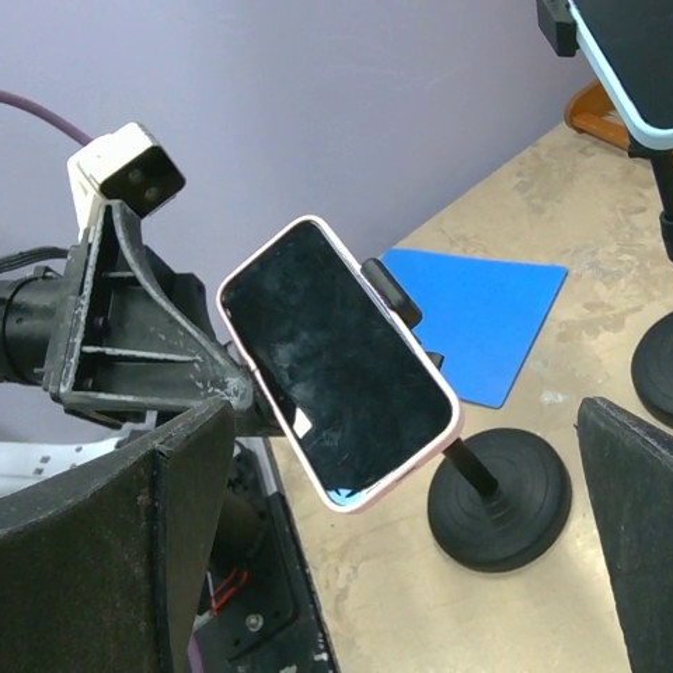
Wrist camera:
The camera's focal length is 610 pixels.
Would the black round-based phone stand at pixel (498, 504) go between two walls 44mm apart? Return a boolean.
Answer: False
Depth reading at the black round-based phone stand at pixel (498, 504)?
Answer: ~441mm
